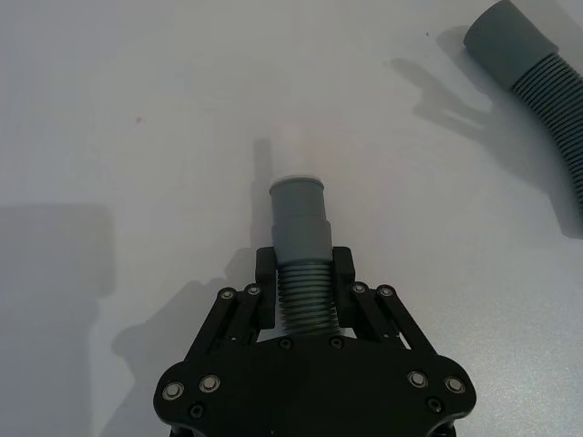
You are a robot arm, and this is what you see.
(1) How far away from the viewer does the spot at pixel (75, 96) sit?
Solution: 0.185 meters
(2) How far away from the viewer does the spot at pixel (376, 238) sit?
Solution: 0.190 meters
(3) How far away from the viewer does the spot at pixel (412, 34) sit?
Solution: 0.230 meters
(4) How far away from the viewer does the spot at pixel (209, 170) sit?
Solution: 0.186 meters
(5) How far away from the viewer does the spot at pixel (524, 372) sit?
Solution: 0.181 meters
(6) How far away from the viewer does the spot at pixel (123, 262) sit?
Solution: 0.168 meters
